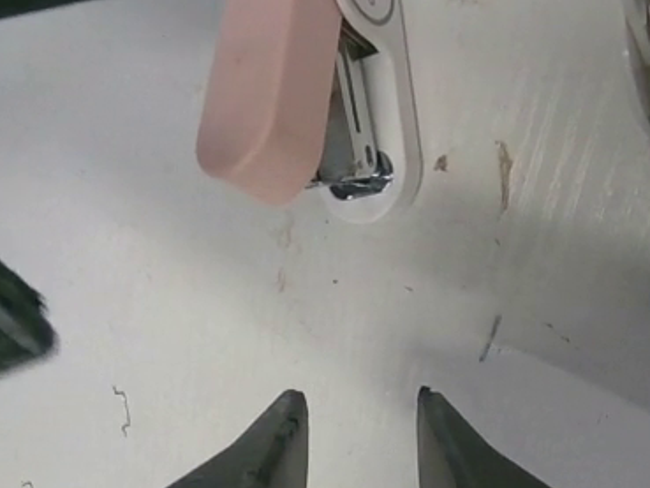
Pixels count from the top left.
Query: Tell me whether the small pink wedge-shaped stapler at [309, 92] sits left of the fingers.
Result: Yes.
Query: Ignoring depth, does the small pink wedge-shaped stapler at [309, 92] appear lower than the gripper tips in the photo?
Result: No.
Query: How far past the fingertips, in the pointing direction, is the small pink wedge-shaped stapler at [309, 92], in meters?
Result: 0.042
